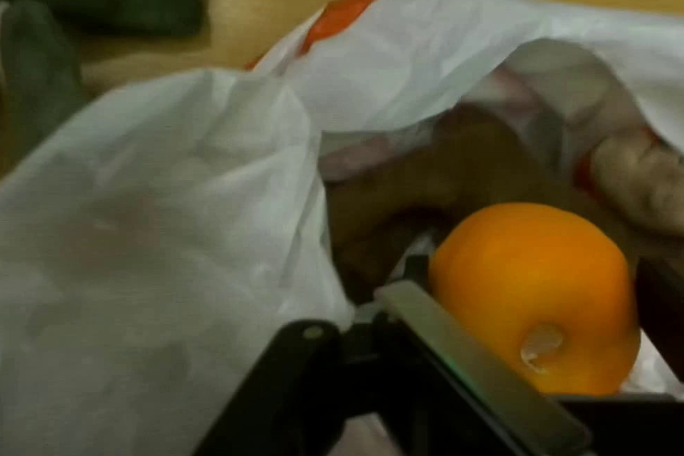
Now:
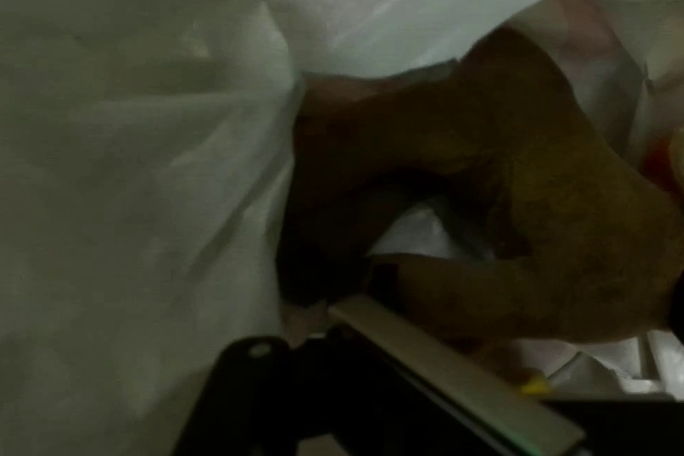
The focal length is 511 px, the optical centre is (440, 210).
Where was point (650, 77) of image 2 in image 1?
[567, 120]
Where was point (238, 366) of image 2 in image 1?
on the gripper
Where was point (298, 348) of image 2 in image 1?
on the gripper
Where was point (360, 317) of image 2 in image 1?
on the gripper
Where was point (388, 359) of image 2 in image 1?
on the gripper
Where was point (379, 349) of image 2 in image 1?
on the gripper
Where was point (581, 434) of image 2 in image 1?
on the gripper
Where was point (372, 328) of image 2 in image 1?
on the gripper
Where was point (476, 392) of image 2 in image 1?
on the gripper
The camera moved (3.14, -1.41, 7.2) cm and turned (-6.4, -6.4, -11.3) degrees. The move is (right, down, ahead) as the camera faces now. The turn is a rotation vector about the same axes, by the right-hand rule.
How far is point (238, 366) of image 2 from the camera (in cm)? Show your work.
Same point in image 1: it moves with the camera, so can't triangulate
Depth by eye: about 9.7 cm
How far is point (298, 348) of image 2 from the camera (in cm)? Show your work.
Same point in image 1: it moves with the camera, so can't triangulate
Depth by eye: about 11.3 cm
